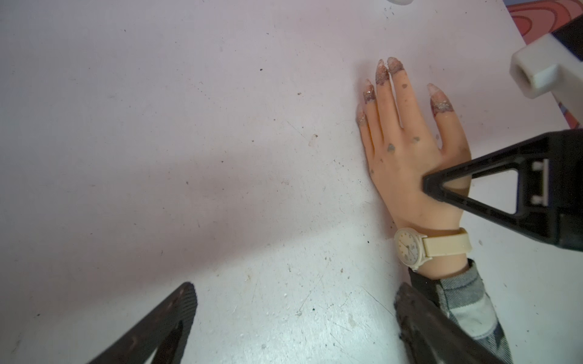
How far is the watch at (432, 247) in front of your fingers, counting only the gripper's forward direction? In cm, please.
7.0cm from the fingertips.
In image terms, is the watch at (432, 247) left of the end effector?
no
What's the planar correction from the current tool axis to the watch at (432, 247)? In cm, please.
Move 12.3cm to the right and 4.2cm down.
